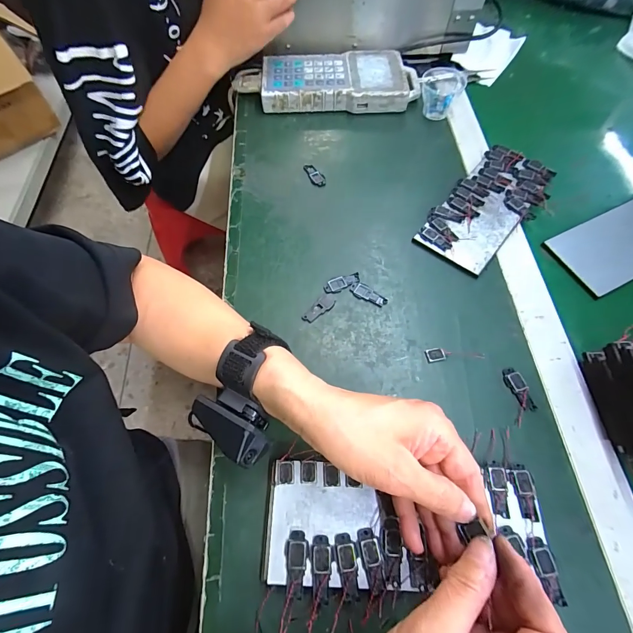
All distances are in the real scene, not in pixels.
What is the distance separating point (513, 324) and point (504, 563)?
222mm

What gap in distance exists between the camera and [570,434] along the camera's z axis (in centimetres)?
29.8

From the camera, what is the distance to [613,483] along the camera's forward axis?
0.280 metres

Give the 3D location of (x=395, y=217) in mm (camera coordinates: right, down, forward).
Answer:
(93, -116, 405)

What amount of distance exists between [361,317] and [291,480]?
164 mm

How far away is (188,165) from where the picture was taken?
2.258 ft

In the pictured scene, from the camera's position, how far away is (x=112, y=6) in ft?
1.383

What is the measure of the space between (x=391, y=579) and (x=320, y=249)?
305 mm

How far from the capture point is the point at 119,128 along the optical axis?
18.45 inches

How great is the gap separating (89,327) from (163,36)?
1.536 ft

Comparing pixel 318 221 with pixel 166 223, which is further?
pixel 166 223

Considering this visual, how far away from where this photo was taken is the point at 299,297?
36.0cm

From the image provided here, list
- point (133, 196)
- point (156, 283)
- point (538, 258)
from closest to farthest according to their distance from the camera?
point (156, 283) → point (538, 258) → point (133, 196)

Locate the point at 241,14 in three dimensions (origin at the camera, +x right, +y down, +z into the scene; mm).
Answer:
(-93, -374, 428)

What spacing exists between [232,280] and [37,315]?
0.178 meters

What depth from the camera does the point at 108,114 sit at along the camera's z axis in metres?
0.479

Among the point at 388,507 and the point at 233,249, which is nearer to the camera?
the point at 388,507

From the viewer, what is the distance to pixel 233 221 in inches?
16.12

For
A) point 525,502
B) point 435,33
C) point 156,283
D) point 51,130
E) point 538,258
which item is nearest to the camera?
point 525,502

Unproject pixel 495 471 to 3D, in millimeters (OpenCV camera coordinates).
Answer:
(140, 122, 270)

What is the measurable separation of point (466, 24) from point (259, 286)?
49.9 centimetres

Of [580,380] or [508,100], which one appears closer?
[580,380]

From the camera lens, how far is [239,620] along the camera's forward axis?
24.6cm
